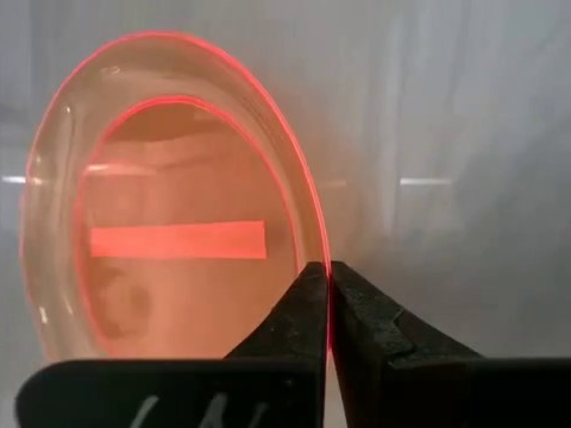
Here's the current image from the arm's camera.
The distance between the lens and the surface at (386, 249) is 118 millimeters.
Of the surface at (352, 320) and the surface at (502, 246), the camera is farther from the surface at (502, 246).
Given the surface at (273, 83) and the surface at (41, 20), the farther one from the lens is the surface at (41, 20).
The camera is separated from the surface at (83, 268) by 182 millimeters.
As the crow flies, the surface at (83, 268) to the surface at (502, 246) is 174 millimeters.
